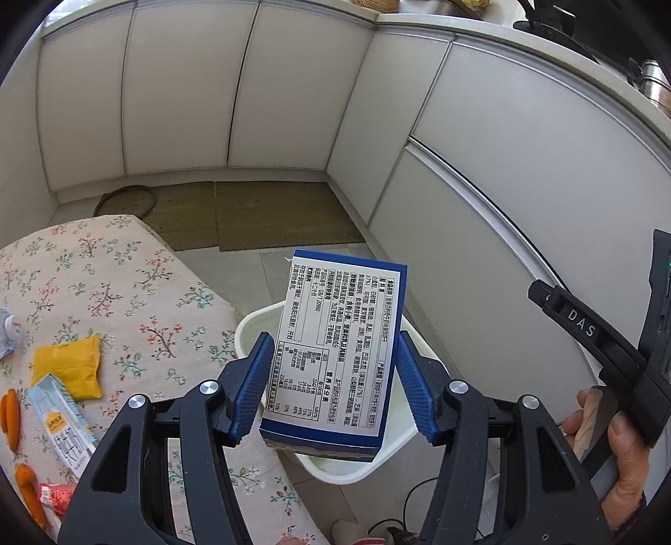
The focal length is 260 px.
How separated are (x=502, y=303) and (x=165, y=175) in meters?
1.110

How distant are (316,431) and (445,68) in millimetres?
705

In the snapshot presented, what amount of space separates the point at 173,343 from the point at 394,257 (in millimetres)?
601

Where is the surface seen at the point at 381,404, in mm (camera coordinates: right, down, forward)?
(20, 56, 101)

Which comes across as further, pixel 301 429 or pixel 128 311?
pixel 128 311

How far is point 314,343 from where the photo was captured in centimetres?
11.0

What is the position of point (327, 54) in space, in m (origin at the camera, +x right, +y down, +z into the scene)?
(-0.025, -0.739, 0.639)

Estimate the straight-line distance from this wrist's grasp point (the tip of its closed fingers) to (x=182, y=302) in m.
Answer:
0.247

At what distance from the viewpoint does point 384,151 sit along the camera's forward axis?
2.273 ft

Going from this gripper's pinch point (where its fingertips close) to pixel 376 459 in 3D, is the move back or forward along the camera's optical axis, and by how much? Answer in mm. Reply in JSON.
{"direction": "forward", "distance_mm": 91}

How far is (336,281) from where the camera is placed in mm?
122

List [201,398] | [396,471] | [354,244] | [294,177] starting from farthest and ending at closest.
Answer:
[294,177]
[354,244]
[396,471]
[201,398]

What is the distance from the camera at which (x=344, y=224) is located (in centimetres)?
94.9

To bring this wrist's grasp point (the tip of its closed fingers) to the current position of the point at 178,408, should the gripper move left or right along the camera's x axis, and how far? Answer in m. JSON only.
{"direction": "left", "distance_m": 0.050}

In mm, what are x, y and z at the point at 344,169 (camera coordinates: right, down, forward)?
(36, -386, 900)

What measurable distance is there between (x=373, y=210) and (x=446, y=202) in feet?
0.940

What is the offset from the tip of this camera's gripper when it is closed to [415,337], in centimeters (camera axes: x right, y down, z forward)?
(11.3, 5.4, 21.5)

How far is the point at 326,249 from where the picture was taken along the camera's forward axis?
0.831 m

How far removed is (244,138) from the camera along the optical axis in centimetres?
79.4

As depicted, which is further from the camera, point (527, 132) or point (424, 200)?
point (424, 200)

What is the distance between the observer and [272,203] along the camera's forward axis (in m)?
0.914

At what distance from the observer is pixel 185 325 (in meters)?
0.263

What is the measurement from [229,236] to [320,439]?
2.448ft

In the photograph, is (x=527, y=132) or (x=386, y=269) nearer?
(x=386, y=269)

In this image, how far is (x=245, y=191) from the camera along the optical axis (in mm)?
915

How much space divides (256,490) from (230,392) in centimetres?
19.3

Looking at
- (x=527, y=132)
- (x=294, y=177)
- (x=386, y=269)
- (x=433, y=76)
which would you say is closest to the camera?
(x=386, y=269)
